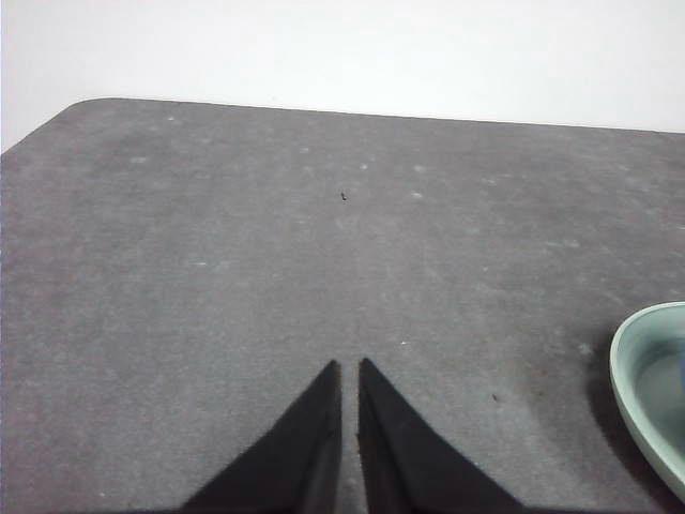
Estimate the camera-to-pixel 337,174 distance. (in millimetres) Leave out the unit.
526
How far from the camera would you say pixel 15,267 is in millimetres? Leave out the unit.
342
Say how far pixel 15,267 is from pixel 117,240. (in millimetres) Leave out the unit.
68
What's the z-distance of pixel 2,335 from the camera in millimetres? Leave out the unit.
286
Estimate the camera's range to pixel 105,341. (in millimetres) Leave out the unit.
290
